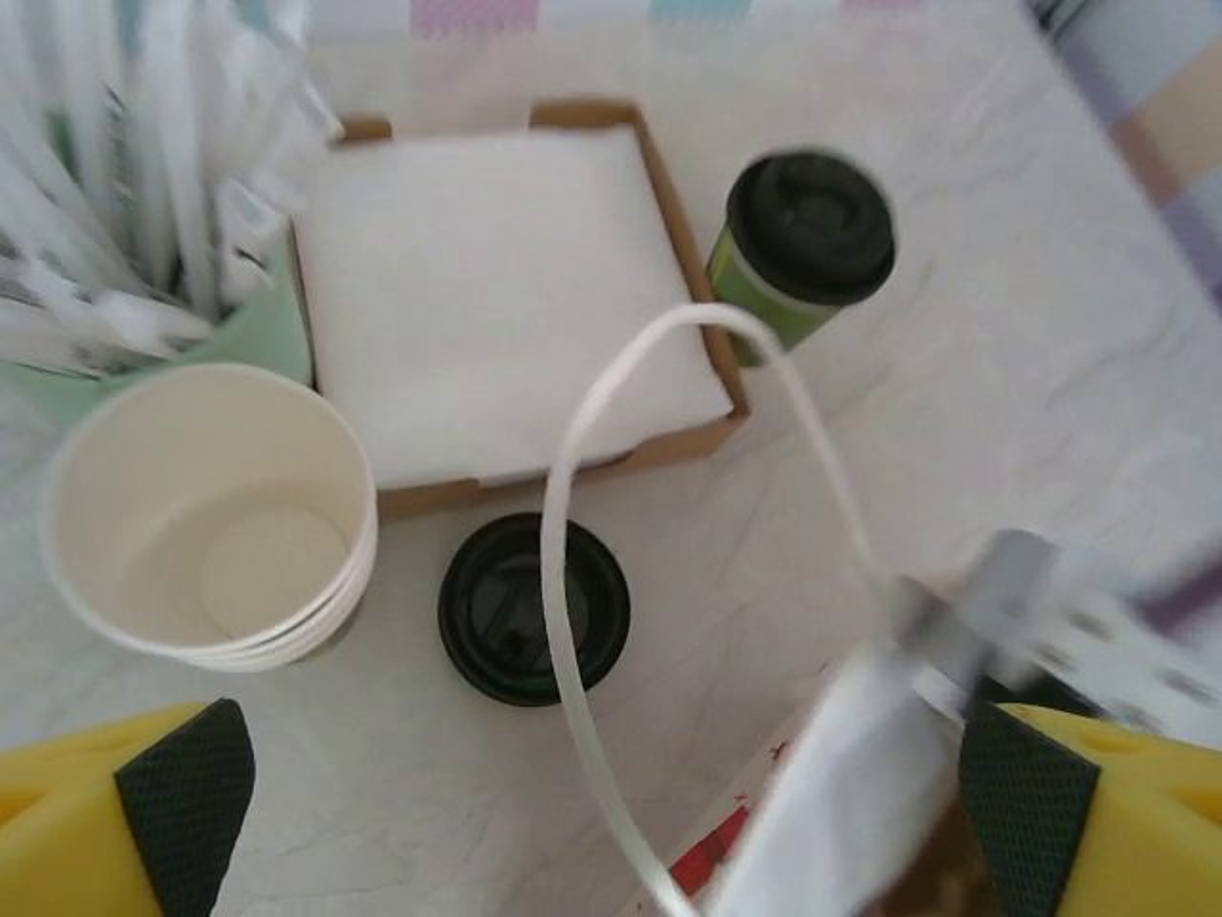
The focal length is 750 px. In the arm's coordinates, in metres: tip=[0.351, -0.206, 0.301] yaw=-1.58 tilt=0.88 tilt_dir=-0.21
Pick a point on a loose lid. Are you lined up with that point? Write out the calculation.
Loose lid: pixel (531, 608)
Going straight down, the gripper lands at: (455, 768)
Offset right in the picture ≈ 0.030 m
Offset up in the picture ≈ 0.072 m
Picture right, in the arm's axes = (cos(yaw), sin(yaw)) = (cos(-1.58), sin(-1.58)) = (-0.009, -1.000)
Picture up, in the arm's axes = (-sin(yaw), cos(yaw)) = (1.000, -0.009)
Move = offset right × picture right + offset up × picture up = 0.030 × (-0.009, -1.000) + 0.072 × (1.000, -0.009) = (0.072, -0.031) m
Goal = tip + move = (0.351, -0.206) + (0.072, -0.031) = (0.423, -0.237) m
Distance to move = √(0.072² + (-0.031)²) = 0.078 m
Lined up (within 0.02 m)? 0.078 ≥ 0.02, so no
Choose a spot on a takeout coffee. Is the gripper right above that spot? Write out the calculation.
Takeout coffee: pixel (812, 237)
Going straight down, the gripper lands at: (455, 768)
Offset right in the picture ≈ 0.140 m
Offset up in the picture ≈ 0.228 m
Picture right, in the arm's axes = (cos(yaw), sin(yaw)) = (cos(-1.58), sin(-1.58)) = (-0.009, -1.000)
Picture up, in the arm's axes = (-sin(yaw), cos(yaw)) = (1.000, -0.009)
Move = offset right × picture right + offset up × picture up = 0.140 × (-0.009, -1.000) + 0.228 × (1.000, -0.009) = (0.227, -0.142) m
Goal = tip + move = (0.351, -0.206) + (0.227, -0.142) = (0.578, -0.348) m
Distance to move = √(0.227² + (-0.142)²) = 0.268 m
Lined up (within 0.02 m)? 0.268 ≥ 0.02, so no
